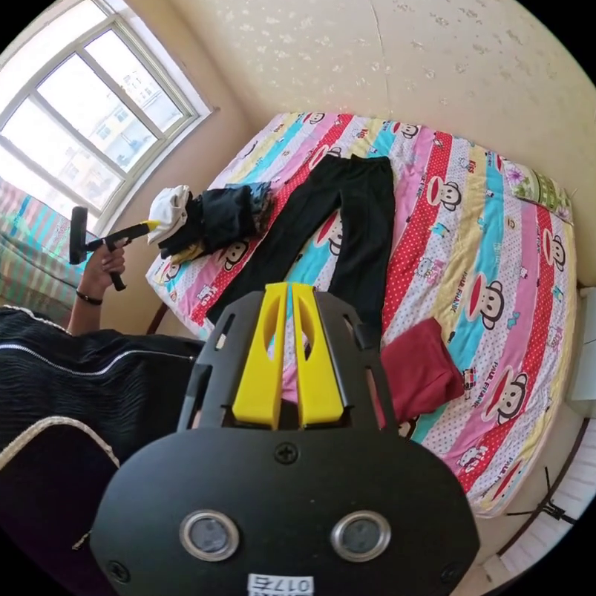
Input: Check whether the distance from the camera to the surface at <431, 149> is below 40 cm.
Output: no
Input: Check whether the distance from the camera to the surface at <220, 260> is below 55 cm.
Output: no
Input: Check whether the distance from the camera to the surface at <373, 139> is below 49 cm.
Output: no
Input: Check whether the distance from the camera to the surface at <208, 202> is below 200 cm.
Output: yes
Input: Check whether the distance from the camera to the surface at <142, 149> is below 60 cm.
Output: no
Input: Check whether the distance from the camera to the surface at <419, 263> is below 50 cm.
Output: no
